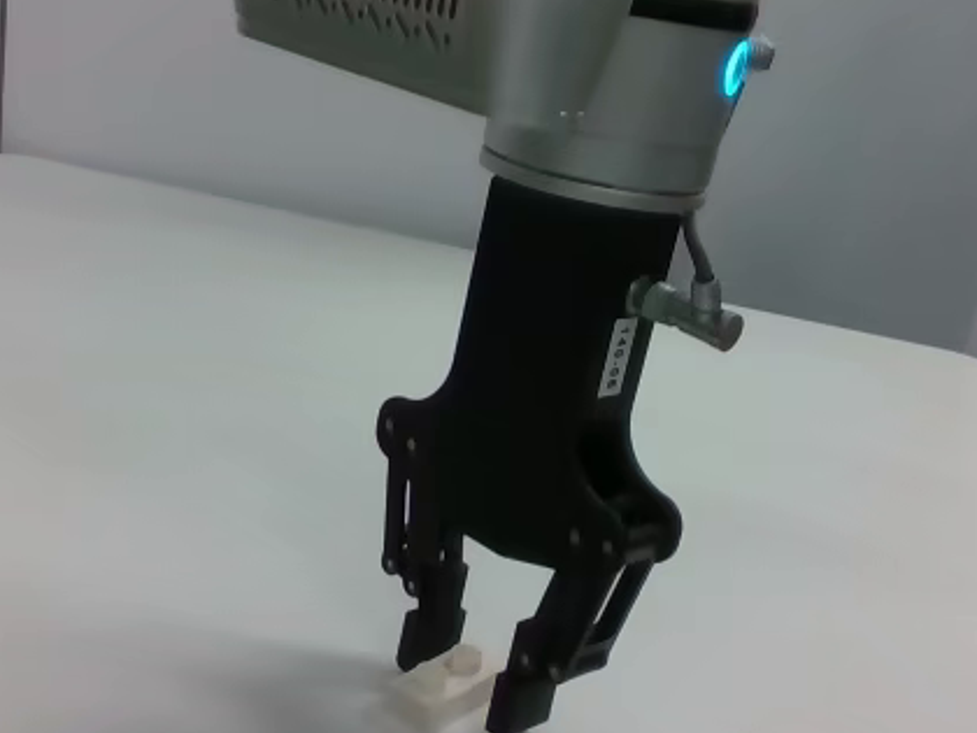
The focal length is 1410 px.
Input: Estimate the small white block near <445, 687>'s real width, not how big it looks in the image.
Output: 0.7 inches
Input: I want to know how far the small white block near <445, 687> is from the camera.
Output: 15.4 inches
